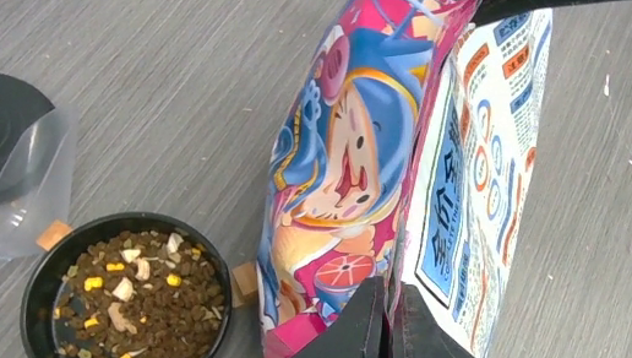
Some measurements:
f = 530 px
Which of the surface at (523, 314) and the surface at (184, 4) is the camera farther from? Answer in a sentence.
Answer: That would be the surface at (184, 4).
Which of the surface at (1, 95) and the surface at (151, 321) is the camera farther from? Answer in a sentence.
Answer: That would be the surface at (1, 95).
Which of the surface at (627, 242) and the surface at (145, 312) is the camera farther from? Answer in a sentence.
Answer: That would be the surface at (627, 242).
